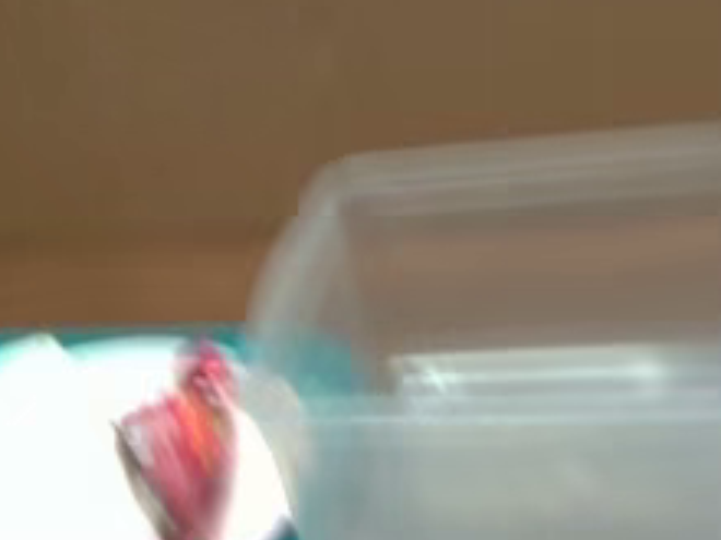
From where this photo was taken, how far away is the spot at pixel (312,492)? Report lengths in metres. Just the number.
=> 0.317
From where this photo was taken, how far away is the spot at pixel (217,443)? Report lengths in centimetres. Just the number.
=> 43.8
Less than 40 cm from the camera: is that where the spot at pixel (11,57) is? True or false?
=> false
